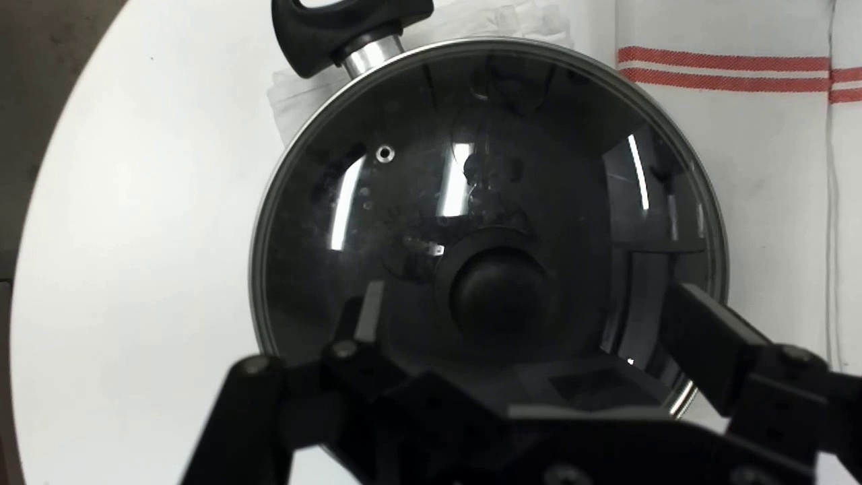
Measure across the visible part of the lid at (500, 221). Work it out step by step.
Actual size ≈ 23.3 cm
Opposite edges: (277, 170), (725, 273)
Apparent size = √((725 - 277)² + (273 - 170)²) = 460 px
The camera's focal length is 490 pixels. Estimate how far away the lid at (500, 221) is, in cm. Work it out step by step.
Depth = focal length × actual size / apparent size = 490 × 23.3 / 460 = 24.8 cm
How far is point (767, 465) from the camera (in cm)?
7.5
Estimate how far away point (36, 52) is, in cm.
104.5
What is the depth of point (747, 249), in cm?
37.3
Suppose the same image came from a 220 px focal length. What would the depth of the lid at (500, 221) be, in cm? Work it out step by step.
Depth = focal length × actual size / apparent size = 220 × 23.3 / 460 = 11.1 cm
